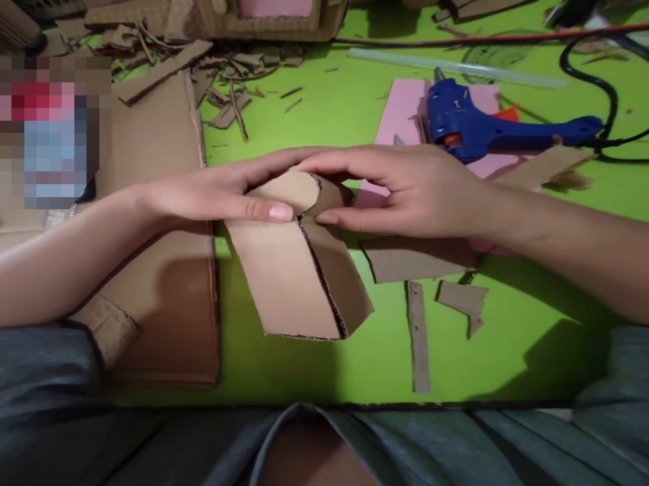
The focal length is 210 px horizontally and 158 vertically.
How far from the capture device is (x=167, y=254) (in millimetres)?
182

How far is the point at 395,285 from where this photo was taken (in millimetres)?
227

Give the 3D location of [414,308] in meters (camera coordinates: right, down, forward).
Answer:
(0.075, 0.077, 0.222)

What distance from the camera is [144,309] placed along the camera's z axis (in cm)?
17.2

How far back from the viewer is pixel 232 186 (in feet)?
0.444

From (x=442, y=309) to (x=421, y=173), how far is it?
16.9 centimetres

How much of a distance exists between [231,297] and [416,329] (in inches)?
6.77

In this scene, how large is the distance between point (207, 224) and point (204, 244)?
27mm

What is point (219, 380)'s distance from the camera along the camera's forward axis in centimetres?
18.1

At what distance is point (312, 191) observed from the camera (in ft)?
0.410

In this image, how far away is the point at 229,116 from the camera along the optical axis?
208 millimetres

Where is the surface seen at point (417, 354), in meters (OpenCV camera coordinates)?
(0.076, 0.129, 0.219)

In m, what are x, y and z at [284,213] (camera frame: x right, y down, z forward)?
(-0.024, -0.024, 0.125)

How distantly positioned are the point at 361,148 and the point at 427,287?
0.174 metres

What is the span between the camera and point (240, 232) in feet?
0.503

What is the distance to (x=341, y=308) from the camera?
136 mm
